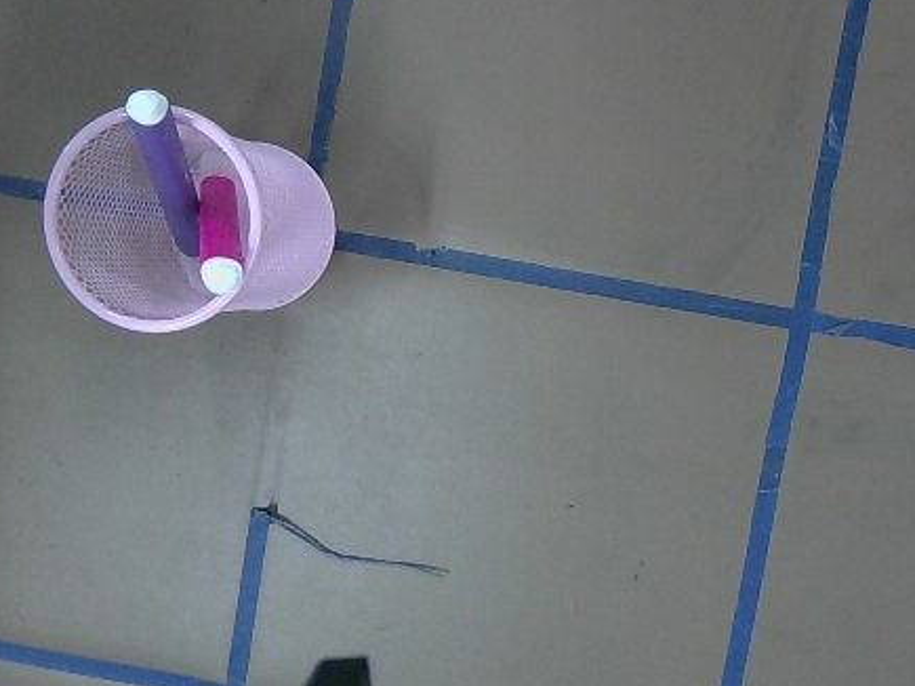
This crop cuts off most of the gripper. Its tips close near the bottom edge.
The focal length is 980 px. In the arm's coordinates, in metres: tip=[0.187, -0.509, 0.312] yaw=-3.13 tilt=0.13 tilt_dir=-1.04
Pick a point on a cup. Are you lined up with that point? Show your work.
Cup: pixel (291, 236)
Going straight down, the gripper lands at: (662, 441)
Error right in the image ~ -0.158 m
Error up in the image ~ 0.099 m
Image right, in the arm's axes = (cos(yaw), sin(yaw)) = (cos(-3.13), sin(-3.13)) = (-1.000, -0.012)
Image up, in the arm's axes = (-sin(yaw), cos(yaw)) = (0.012, -1.000)
Move = error right * image right + error up * image up = -0.158 * (-1.000, -0.012) + 0.099 * (0.012, -1.000) = (0.159, -0.097) m
New position = tip + move = (0.187, -0.509) + (0.159, -0.097) = (0.346, -0.606) m
Length of the move = sqrt(0.159**2 + (-0.097)**2) = 0.186 m
Lined up (within 0.02 m)? 0.186 >= 0.02, so no
